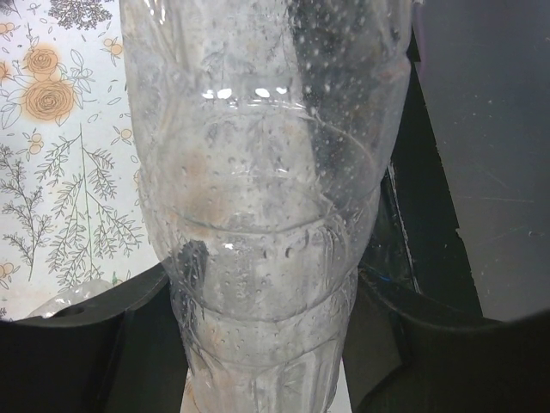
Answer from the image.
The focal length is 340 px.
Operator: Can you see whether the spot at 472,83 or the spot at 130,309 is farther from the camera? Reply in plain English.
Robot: Of the spot at 472,83 and the spot at 130,309, the more distant from the viewpoint is the spot at 472,83.
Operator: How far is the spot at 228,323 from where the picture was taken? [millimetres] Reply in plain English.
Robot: The z-distance from the camera to the spot at 228,323 is 91 millimeters.
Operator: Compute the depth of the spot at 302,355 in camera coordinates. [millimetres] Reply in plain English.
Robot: Along the camera's viewing axis, the spot at 302,355 is 98 millimeters out.
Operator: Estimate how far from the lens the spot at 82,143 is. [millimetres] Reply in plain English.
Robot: The image puts the spot at 82,143 at a depth of 295 millimeters.
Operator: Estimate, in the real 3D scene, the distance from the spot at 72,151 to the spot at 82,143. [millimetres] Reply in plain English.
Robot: As the crow flies, the spot at 72,151 to the spot at 82,143 is 10 millimeters.
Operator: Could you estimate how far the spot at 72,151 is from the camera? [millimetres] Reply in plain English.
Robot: By my estimate, the spot at 72,151 is 292 millimeters from the camera.
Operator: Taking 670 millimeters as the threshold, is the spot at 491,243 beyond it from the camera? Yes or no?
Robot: No
